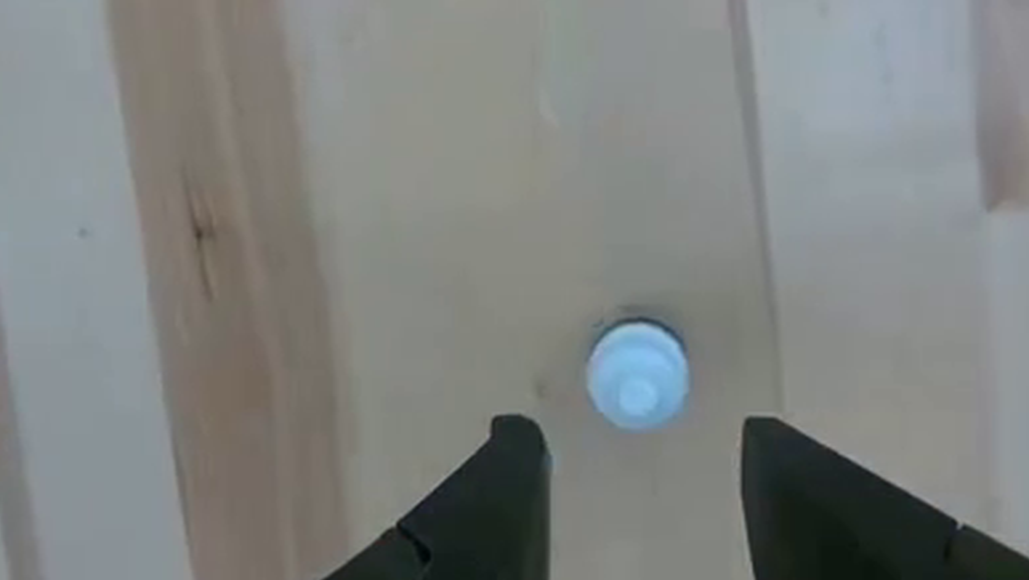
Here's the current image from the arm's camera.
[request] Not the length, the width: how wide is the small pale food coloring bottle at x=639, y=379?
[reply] It's about 1.7 centimetres across.
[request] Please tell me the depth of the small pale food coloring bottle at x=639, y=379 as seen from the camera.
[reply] That's 14.6 centimetres.
